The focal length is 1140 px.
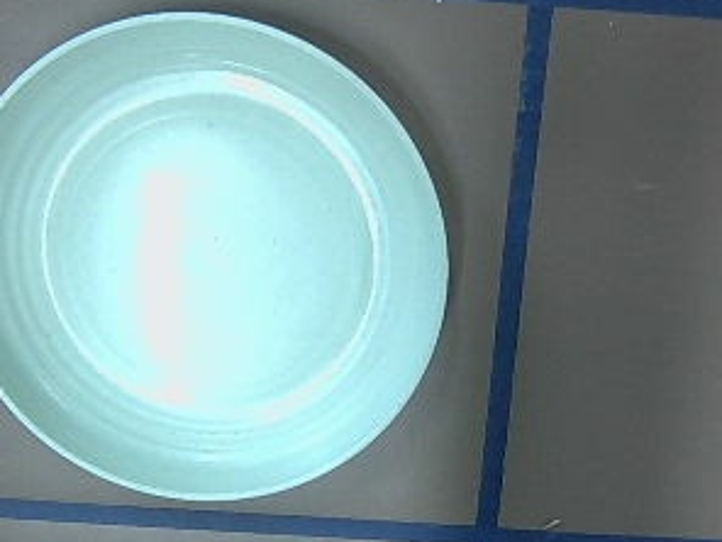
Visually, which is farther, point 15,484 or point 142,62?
point 15,484

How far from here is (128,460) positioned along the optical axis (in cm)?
48.1

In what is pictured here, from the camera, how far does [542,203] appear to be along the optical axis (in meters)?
0.471

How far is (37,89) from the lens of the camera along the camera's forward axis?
0.445 metres

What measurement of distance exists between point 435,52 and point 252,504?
0.695ft

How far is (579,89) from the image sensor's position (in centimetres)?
45.9

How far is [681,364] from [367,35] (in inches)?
7.57

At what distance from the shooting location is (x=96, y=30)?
433 mm

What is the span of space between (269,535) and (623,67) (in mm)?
254

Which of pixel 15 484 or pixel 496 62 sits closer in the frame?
pixel 496 62

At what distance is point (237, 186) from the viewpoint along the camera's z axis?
1.526 feet

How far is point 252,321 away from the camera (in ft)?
1.568

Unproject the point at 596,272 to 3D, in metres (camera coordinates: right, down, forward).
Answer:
(0.099, 0.001, 0.477)

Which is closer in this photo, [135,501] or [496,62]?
[496,62]

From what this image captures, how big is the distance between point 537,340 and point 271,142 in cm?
13.9

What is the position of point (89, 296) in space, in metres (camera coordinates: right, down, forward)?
(-0.112, 0.011, 0.477)

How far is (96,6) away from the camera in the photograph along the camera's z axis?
0.458m

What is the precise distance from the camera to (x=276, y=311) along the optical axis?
0.477 metres

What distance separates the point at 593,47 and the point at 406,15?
7.6 centimetres

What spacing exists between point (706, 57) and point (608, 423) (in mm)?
159

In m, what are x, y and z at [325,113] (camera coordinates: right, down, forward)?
(-0.014, -0.061, 0.452)
